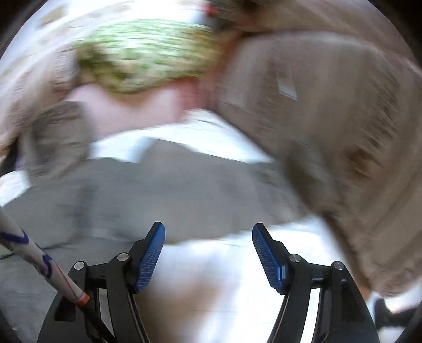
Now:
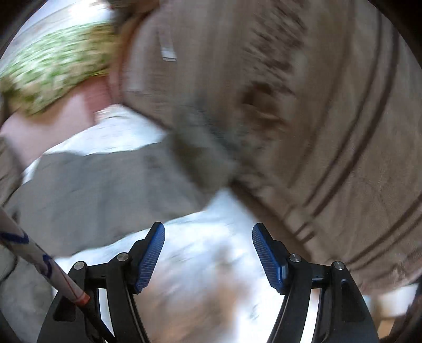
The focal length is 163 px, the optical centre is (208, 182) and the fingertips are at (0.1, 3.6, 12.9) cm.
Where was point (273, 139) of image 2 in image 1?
[360, 185]
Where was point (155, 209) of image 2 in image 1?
[271, 215]
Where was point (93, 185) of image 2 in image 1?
[214, 184]
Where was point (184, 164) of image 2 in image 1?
[295, 187]
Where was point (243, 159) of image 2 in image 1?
[339, 192]
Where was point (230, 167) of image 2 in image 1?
[332, 197]
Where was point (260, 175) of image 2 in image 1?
[345, 205]
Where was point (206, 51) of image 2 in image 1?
[326, 108]
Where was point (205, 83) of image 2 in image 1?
[321, 131]
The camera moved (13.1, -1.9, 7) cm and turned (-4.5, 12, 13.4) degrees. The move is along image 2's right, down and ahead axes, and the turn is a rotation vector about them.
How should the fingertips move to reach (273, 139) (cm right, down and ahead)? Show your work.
Match in image 1: (360, 185)
Lens distortion: too large to triangulate
Estimated depth ≈ 14.8 cm
Right of the camera ≈ 6.4 cm
Down from the camera ≈ -4.3 cm
Offset = (right, down, depth) - fingertips = (6.4, -4.3, 14.8) - (0.1, 3.6, 12.9) = (6.3, -7.9, 1.9) cm
Between the fingers? no
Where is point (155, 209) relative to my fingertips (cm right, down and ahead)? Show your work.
Match in image 1: (271, 215)
Lens distortion: too large to triangulate
Estimated depth ≈ 20.4 cm
Right of the camera ≈ -6.9 cm
Down from the camera ≈ 3.5 cm
Offset = (right, down, depth) - fingertips = (-6.9, 3.5, 20.4) - (0.1, 3.6, 12.9) = (-7.0, -0.1, 7.5) cm
Between the fingers? no
